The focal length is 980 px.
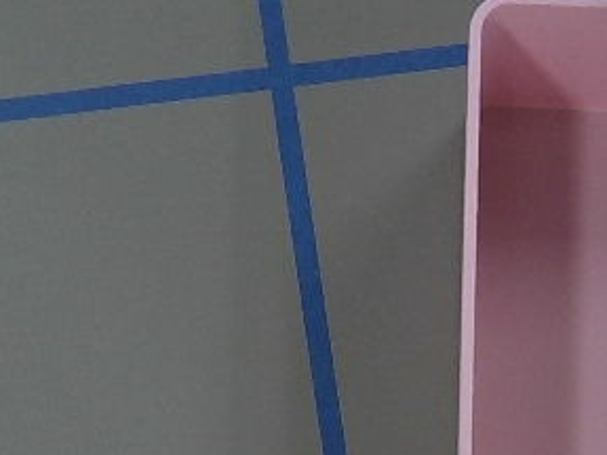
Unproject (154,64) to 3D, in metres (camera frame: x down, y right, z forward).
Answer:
(-0.071, -0.064, 0.457)

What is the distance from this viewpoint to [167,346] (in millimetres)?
436

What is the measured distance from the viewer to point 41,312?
1.451ft

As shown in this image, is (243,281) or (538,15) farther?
(243,281)

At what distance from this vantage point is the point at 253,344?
434mm

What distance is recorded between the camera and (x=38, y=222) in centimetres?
44.9

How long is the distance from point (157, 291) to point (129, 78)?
0.313 feet

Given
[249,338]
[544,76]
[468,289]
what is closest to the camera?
[468,289]

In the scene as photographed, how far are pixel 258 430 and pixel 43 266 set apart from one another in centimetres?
11.8

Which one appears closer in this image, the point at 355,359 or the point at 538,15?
the point at 538,15

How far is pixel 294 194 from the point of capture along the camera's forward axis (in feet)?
1.455

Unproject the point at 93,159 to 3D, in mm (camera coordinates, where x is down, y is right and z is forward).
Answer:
(-29, -91, 452)

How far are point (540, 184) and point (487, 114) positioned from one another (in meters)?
0.039

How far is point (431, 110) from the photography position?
44.6 centimetres

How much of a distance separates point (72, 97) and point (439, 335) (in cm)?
19.2

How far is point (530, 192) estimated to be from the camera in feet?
1.423

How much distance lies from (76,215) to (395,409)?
16.3 cm

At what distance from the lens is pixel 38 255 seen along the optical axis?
1.465ft

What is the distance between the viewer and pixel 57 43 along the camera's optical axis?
1.514ft

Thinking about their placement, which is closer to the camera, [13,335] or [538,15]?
[538,15]

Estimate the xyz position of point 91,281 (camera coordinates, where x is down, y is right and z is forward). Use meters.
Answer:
(0.024, -0.091, 0.443)

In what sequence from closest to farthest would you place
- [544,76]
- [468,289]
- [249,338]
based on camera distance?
[468,289], [544,76], [249,338]
